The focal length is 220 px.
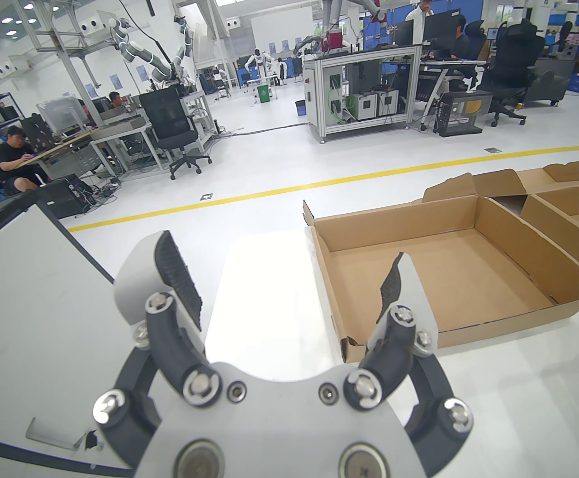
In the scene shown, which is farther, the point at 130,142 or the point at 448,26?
the point at 130,142

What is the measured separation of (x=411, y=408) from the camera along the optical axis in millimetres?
222

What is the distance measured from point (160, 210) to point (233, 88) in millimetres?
5852

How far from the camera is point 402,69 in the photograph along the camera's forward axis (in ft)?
9.097

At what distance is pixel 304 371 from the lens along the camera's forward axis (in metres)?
0.276

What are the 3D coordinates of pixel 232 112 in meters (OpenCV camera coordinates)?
(-1.183, -3.099, 5.078)

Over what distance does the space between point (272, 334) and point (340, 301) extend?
117mm

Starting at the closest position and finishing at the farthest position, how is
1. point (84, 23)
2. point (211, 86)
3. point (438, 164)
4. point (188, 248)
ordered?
point (188, 248), point (438, 164), point (84, 23), point (211, 86)

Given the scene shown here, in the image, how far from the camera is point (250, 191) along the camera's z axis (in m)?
2.255

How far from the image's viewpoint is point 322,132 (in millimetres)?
2923

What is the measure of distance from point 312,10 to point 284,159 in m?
5.118

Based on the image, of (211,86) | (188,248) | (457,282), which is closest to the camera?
(457,282)

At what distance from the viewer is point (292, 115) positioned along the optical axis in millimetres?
4085

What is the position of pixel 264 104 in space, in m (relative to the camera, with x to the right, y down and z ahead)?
(-0.417, -3.285, 5.101)

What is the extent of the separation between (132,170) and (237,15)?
5.169 metres

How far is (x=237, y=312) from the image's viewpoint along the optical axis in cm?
36.3

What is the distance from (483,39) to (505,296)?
3833mm

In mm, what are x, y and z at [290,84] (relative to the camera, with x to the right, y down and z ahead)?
(240, -4505, 6046)

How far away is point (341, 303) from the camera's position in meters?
0.333

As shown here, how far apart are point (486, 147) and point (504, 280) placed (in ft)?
9.427

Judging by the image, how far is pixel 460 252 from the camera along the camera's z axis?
0.366 meters

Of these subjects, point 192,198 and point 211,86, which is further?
point 211,86

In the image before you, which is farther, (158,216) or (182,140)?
(182,140)
